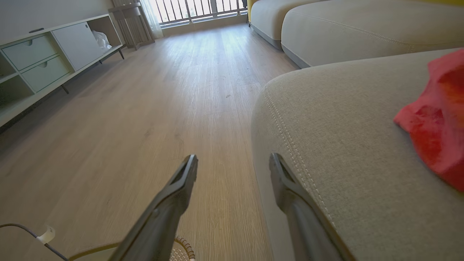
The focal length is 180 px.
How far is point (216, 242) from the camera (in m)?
0.464
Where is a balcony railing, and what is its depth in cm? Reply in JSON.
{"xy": [178, 11], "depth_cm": 281.7}
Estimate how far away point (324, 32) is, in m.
0.799
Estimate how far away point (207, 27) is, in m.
2.926
